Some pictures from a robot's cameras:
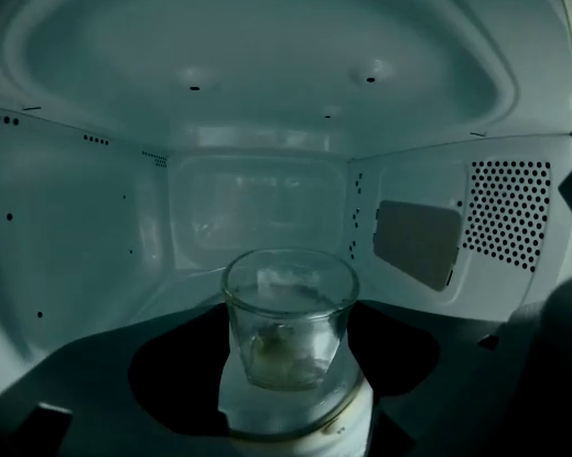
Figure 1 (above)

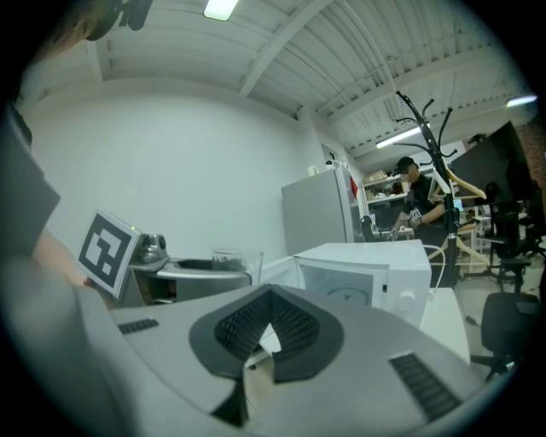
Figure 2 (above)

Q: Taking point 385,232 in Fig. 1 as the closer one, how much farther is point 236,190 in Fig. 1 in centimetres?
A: 6.0
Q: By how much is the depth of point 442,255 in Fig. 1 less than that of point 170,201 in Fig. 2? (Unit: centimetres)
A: 58.9
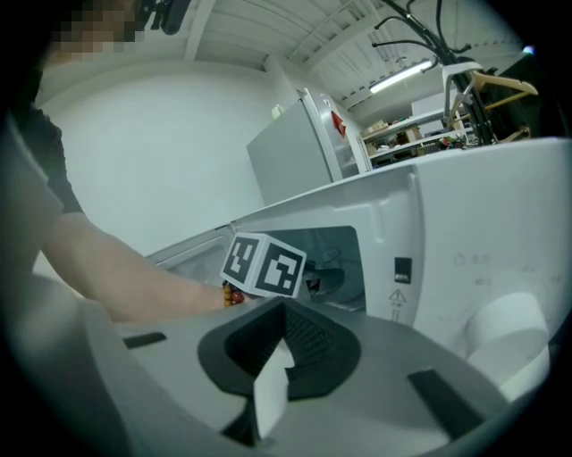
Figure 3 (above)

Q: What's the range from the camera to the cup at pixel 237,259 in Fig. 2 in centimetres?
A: 13.8
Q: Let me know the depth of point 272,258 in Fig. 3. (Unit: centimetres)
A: 14.7
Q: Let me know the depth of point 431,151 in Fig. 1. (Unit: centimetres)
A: 11.7
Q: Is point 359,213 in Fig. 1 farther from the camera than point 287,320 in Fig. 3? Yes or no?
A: Yes.
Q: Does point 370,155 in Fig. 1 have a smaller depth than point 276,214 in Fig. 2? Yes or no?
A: Yes.
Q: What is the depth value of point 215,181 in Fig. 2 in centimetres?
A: 88.8
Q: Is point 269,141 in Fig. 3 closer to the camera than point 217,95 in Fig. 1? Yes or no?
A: No.
